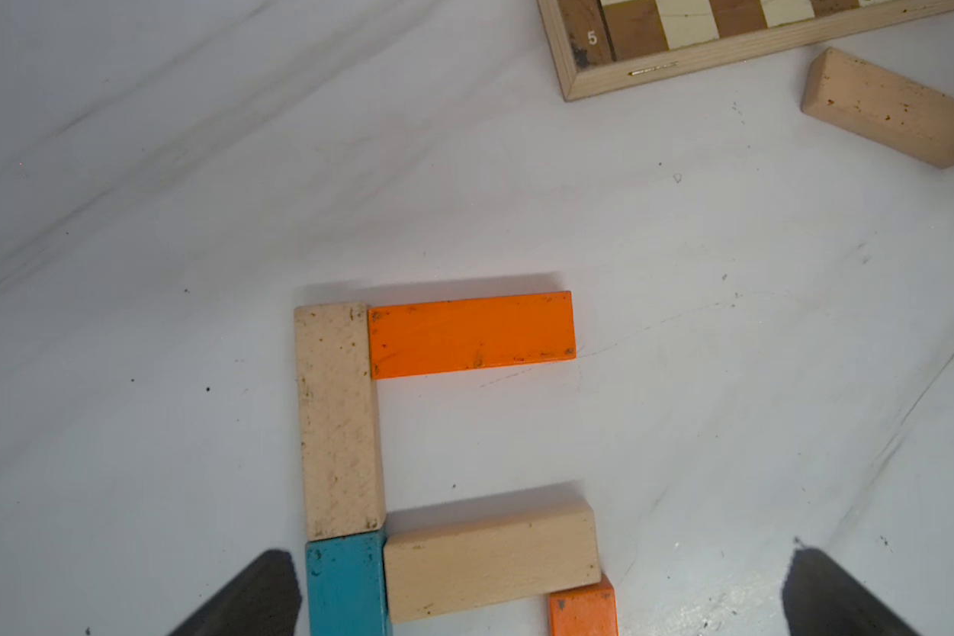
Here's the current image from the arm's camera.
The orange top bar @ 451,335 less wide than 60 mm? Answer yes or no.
Yes
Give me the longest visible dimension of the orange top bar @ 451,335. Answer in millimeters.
88 mm
